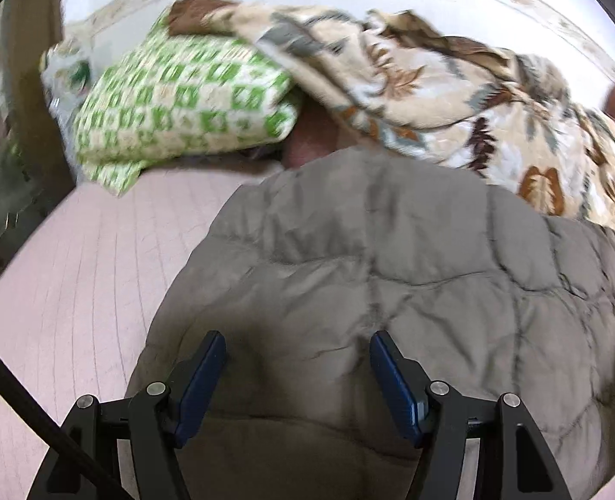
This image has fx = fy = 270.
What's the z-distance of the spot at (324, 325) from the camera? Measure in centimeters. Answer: 12.6 centimetres
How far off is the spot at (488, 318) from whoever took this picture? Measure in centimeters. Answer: 11.7 centimetres
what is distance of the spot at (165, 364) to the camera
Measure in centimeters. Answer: 11.7 centimetres
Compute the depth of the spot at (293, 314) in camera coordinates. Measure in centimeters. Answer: 13.2 centimetres
